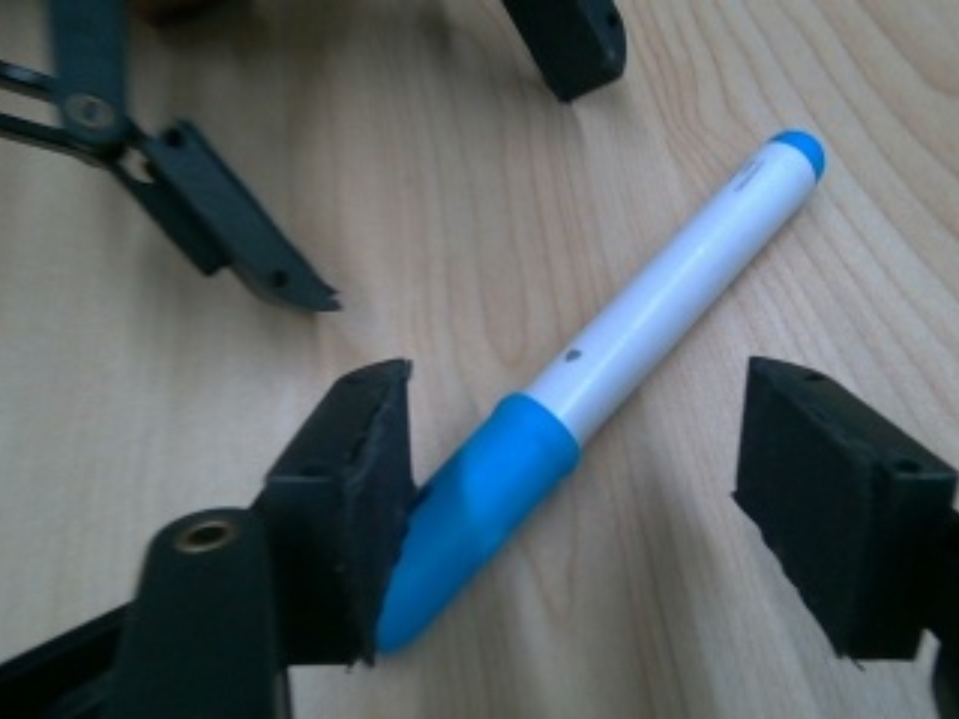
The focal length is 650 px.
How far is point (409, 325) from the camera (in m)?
0.135
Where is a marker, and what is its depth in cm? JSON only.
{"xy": [495, 477], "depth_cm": 10.4}
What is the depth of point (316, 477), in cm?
6.4
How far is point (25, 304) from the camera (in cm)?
13.7
